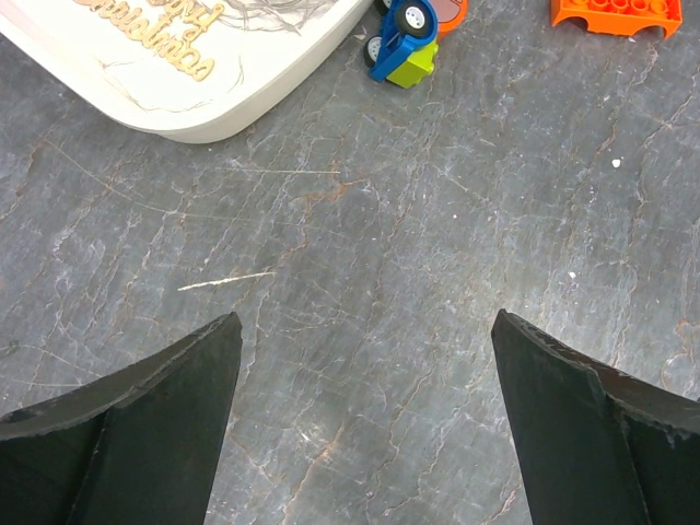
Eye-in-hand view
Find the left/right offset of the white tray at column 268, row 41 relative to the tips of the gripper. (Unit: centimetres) left by 7.9
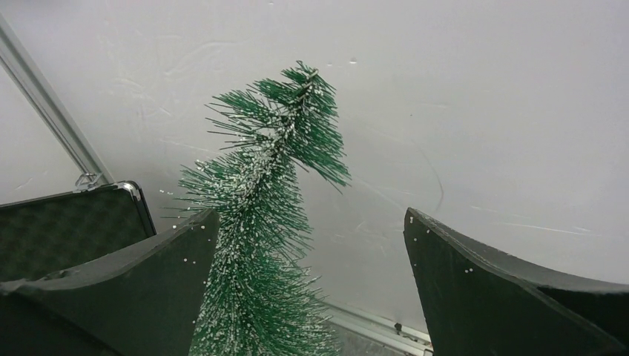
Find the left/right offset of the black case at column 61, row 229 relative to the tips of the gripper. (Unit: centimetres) left by 33.1
